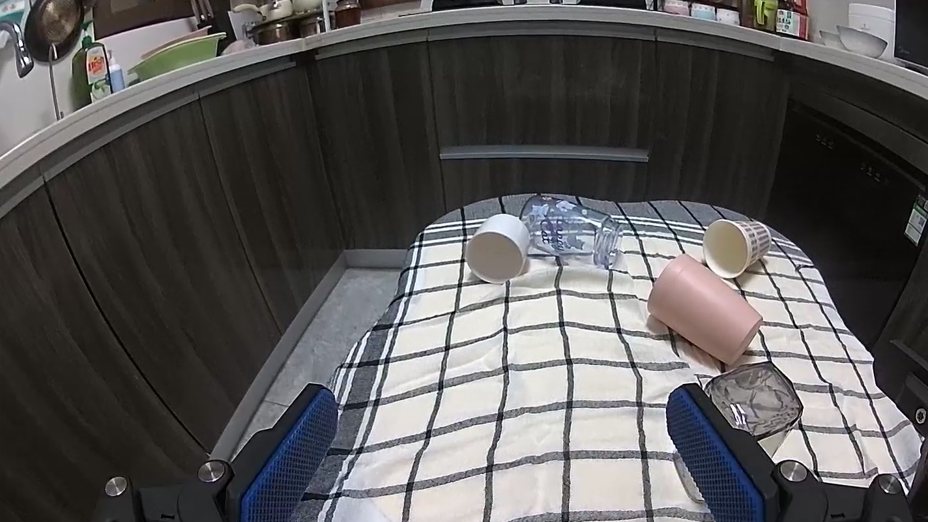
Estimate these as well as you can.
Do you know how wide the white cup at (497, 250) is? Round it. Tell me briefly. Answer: About 0.07 metres.
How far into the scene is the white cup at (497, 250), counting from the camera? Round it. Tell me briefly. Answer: Somewhere near 0.45 metres.
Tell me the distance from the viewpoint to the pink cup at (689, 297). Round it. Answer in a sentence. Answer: The pink cup at (689, 297) sits about 0.35 metres away.
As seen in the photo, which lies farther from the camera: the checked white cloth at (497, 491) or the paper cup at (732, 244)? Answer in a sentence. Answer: The more distant is the paper cup.
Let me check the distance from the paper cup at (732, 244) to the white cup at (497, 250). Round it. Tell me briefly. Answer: roughly 0.29 metres
